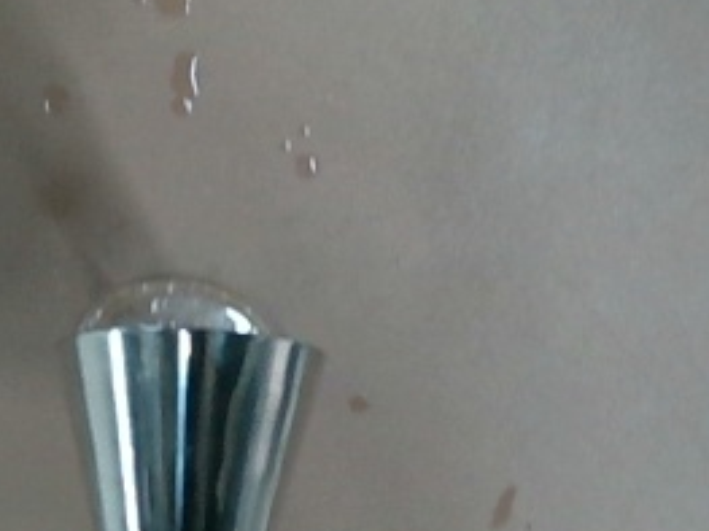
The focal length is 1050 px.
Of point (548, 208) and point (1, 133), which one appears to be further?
point (548, 208)

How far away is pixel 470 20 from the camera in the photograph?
0.288 meters

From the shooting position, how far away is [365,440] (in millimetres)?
361

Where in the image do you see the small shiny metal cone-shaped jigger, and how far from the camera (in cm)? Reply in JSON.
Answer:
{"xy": [190, 459], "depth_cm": 14.1}

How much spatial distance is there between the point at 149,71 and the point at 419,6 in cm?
7.5

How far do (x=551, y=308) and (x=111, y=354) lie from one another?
217mm

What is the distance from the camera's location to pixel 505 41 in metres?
0.291

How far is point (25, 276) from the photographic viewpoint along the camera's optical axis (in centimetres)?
32.0

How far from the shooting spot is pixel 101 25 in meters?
0.282

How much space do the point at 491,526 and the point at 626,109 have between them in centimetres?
16.3

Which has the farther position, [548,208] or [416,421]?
[416,421]

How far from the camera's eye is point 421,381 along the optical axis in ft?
1.146

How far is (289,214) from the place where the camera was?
314mm

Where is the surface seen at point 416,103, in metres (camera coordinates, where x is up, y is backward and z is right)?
(0.045, -0.299, 0.017)

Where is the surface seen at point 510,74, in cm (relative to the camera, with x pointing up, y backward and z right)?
(5.2, -29.6, 4.2)

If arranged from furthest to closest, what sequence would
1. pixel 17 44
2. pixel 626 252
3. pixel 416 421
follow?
pixel 416 421 > pixel 626 252 > pixel 17 44

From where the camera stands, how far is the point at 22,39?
282mm

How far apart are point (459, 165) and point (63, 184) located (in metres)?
0.116
